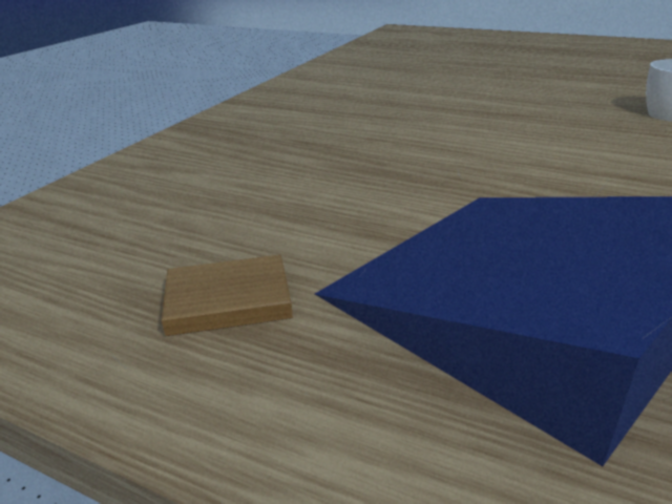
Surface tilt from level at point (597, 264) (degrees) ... 19 deg
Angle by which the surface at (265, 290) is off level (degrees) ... 0 deg
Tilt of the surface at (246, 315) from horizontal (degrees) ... 90 deg
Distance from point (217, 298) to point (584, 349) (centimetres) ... 15.0 centimeters
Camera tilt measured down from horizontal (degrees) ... 32 deg
